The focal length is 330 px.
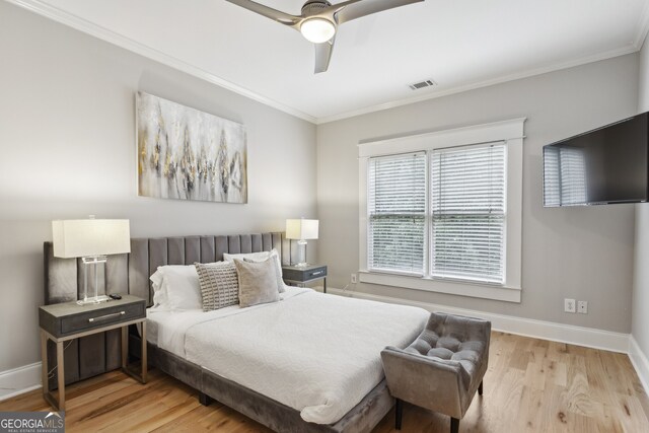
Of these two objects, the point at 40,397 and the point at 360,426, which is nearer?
the point at 360,426

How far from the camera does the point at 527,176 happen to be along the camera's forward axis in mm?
3537

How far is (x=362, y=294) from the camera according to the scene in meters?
4.78

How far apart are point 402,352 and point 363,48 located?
2618 mm

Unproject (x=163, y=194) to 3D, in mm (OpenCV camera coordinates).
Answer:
(-1580, -219, 3244)

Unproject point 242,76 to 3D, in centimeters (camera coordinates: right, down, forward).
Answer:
(-92, -157, 371)

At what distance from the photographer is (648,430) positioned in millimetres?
2033

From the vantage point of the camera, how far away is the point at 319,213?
5.25 meters

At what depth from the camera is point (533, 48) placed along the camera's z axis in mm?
3066

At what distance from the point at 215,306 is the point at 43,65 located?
90.4 inches

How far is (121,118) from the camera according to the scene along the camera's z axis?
116 inches

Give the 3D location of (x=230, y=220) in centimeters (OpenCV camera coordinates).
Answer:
(-112, 5, 394)

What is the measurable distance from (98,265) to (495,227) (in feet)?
12.9

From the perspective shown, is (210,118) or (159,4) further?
(210,118)

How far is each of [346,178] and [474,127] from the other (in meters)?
1.86

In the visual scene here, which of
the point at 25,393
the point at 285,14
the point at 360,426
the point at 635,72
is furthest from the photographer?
the point at 635,72

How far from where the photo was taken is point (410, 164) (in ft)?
14.3

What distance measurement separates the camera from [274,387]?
1850mm

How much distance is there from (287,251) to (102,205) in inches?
91.2

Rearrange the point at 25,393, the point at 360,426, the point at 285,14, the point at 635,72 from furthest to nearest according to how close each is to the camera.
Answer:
the point at 635,72 → the point at 25,393 → the point at 285,14 → the point at 360,426

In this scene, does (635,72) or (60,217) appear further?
(635,72)

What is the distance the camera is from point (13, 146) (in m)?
2.37

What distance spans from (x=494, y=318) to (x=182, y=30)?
4.28 m
